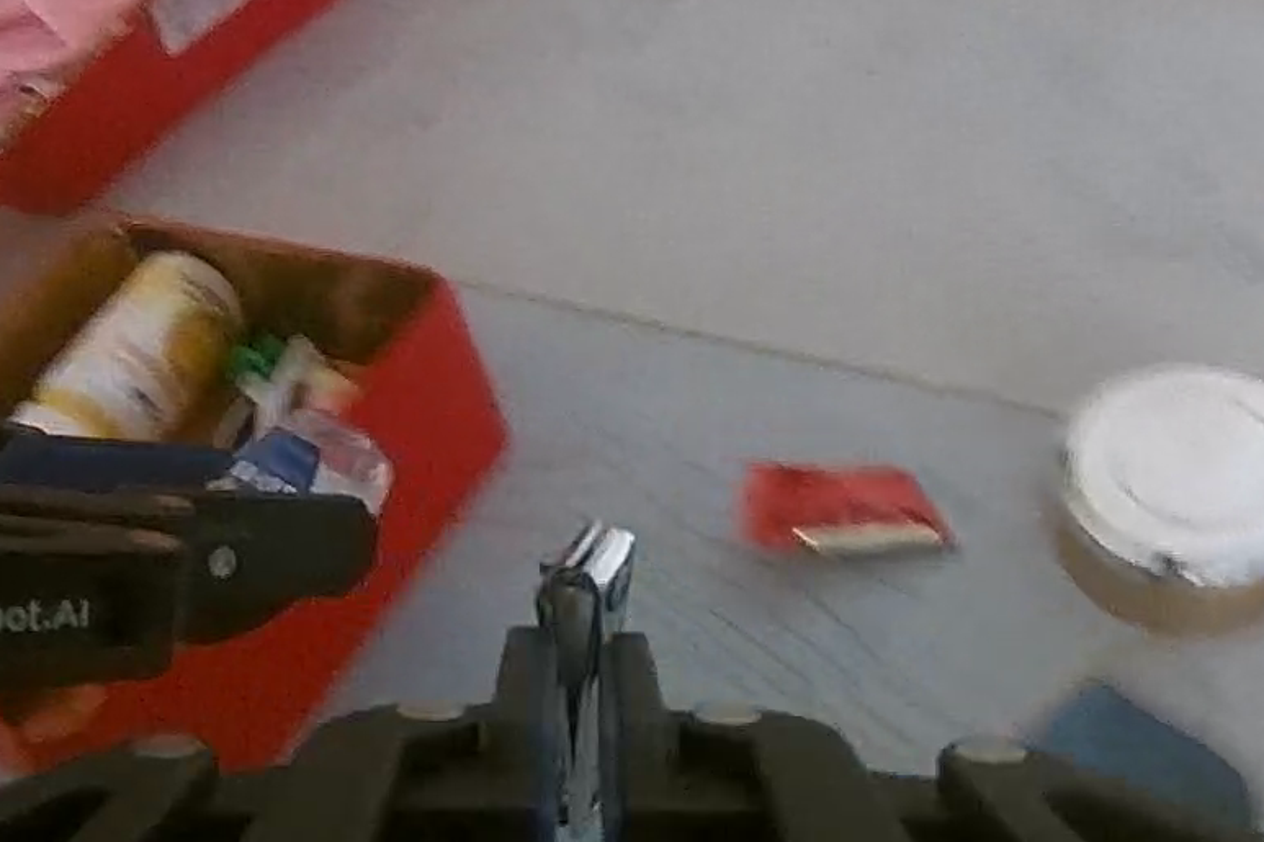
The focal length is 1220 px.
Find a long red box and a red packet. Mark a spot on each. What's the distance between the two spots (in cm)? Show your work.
Long red box: at (246, 700), depth ≈ 30.4 cm
Red packet: at (800, 509), depth ≈ 31.7 cm
Offset in the image plane ≈ 15.4 cm
Depth offset = 31.7 − 30.4 = 1.3 cm
Straight-line distance = √(offset in the image plane² + depth offset²) = √(15.4² + 1.3²) = 15.5 cm
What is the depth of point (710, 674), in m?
0.308
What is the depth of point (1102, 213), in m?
0.403
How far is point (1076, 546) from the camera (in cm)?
29.7
